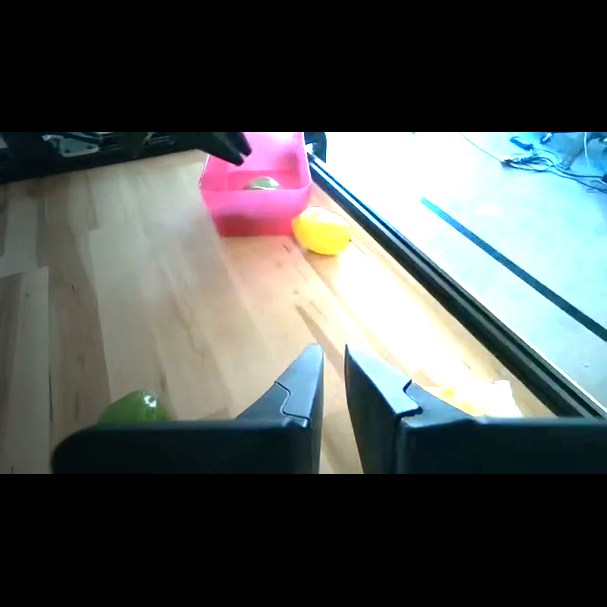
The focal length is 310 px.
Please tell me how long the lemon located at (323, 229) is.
approximately 6.7 centimeters

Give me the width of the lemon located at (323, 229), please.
approximately 4.7 centimeters

